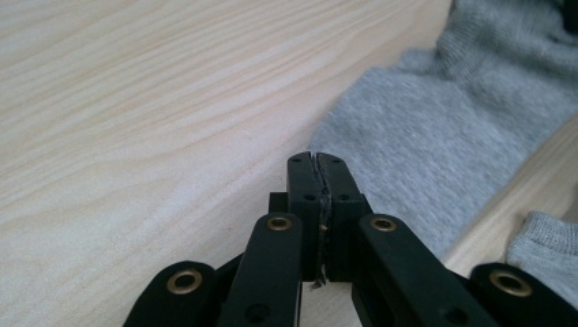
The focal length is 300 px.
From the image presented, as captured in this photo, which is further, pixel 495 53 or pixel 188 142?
pixel 495 53

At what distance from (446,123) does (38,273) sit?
0.593ft

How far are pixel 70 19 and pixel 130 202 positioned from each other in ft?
0.421

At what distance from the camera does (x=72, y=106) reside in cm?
14.5

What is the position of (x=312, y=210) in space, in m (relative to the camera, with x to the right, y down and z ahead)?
(0.007, 0.013, 0.080)

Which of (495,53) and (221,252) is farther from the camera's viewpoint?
(495,53)

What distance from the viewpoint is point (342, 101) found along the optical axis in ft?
0.451

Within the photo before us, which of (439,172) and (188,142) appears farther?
(188,142)

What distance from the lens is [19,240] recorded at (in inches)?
4.47

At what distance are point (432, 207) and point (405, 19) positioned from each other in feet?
0.506

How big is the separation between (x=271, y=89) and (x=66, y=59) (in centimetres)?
11.3

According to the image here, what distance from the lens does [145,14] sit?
183mm

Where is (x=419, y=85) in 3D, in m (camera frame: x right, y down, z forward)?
(0.069, -0.041, 0.153)

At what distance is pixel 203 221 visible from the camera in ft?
0.408

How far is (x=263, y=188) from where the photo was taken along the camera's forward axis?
0.134 m

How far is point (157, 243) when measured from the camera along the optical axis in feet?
0.388

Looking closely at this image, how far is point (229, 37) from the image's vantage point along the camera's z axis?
7.10 inches
